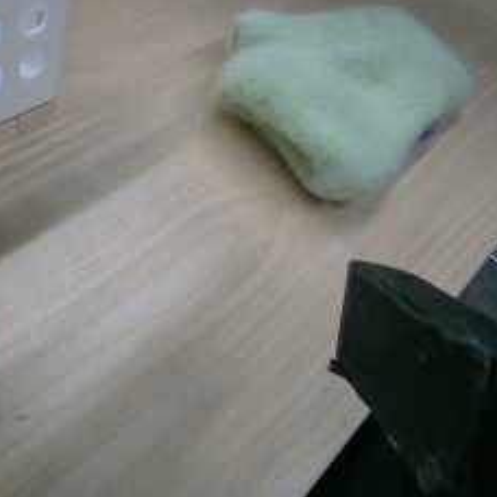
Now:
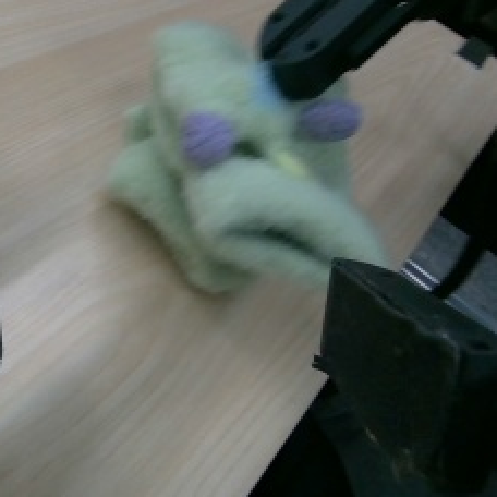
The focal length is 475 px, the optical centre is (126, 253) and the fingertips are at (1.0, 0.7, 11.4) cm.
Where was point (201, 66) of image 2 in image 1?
out of view
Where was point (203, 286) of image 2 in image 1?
[321, 195]
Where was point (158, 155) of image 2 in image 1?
[268, 64]
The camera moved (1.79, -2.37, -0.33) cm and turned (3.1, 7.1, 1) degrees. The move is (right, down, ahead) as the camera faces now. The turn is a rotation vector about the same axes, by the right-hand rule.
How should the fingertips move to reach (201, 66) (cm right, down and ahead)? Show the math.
In image 1: out of view, so can't triangulate
Estimated depth ≈ 14.6 cm
Right of the camera = (x - centre x) * depth / focal length = (201 - 126) * 14.6 / 475 = 2.3 cm
Down from the camera = (y - centre y) * depth / focal length = (66 - 253) * 14.6 / 475 = -5.7 cm
Offset = (right, down, depth) - fingertips = (2.3, -5.7, 14.6) - (1.0, 0.7, 11.4) = (1.3, -6.4, 3.2) cm
If I closed now, would that point be between the fingertips? no
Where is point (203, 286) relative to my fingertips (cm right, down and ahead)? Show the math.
In image 1: (321, 195)
Lens distortion: small
Corrected for the turn = (321, 195) rotated by (-3.1, -7.1, -1) degrees = (254, 220)
Shift in y = 220 - 286 = -66 px
Pixels from centre = 220 - 253 = -33 px
Depth = (focal length * move down - pixels from centre * move ahead) / shift = (475 * (-2.37) - (-33) * (-0.33)) / (-66) = (-1125.75 - 10.89) / (-66) = -1136.64 / (-66) = 17.2 cm
Right of the camera = (x - centre x) * depth / focal length = (203 - 126) * 17.2 / 475 = 2.8 cm
Down from the camera = (y - centre y) * depth / focal length = (286 - 253) * 17.2 / 475 = 1.2 cm
Offset = (right, down, depth) - fingertips = (2.8, 1.2, 17.2) - (1.0, 0.7, 11.4) = (1.8, 0.5, 5.8) cm
If I closed now, would that point be between the fingertips? no
